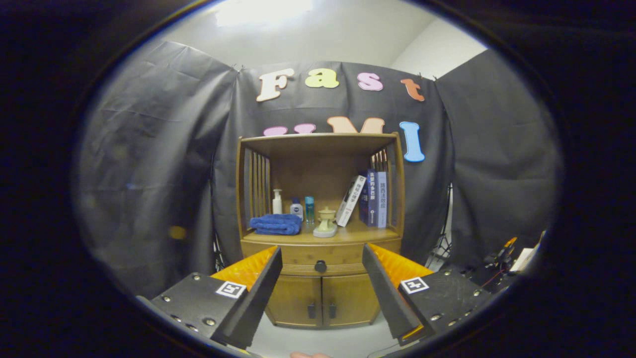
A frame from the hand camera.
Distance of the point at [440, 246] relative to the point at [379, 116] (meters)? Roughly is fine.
1.29 m.
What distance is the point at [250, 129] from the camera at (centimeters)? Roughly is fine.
91 cm.
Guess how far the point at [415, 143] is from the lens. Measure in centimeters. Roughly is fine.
92 cm.
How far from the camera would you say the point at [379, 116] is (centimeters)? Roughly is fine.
94 cm.
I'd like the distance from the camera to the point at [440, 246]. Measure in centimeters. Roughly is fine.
101 cm.
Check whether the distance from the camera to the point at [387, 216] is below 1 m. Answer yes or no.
Yes.
